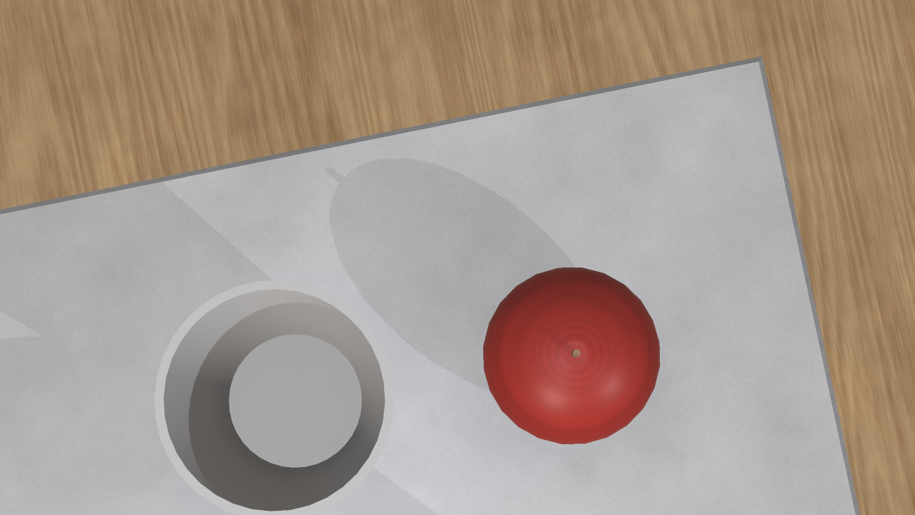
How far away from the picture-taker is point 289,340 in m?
0.793

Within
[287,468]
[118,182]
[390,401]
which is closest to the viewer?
[390,401]

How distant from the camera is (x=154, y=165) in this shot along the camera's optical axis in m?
1.632

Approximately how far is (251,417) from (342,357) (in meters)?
0.040

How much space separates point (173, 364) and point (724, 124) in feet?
0.750

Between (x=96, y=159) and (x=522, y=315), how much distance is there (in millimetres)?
937

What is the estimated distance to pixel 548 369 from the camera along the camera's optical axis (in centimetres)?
74.0

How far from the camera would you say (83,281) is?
0.799 metres

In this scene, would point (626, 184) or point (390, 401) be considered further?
point (626, 184)

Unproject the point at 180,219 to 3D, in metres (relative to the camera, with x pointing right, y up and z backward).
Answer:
(-0.102, 0.014, -0.800)

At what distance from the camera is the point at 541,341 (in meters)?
0.741

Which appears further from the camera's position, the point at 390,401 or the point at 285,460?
the point at 285,460

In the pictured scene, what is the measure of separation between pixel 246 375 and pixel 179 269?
0.047 m

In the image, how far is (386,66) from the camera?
1636 millimetres

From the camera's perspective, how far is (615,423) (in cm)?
75.2

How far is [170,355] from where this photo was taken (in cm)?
70.6

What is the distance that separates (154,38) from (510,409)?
0.944 metres

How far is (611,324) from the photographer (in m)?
0.743

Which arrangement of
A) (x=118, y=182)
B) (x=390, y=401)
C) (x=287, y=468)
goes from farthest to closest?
(x=118, y=182) → (x=287, y=468) → (x=390, y=401)

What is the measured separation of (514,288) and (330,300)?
84 millimetres

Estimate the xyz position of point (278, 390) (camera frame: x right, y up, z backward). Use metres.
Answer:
(-0.065, -0.048, -0.792)

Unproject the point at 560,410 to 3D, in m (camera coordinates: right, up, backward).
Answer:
(0.035, -0.052, -0.743)
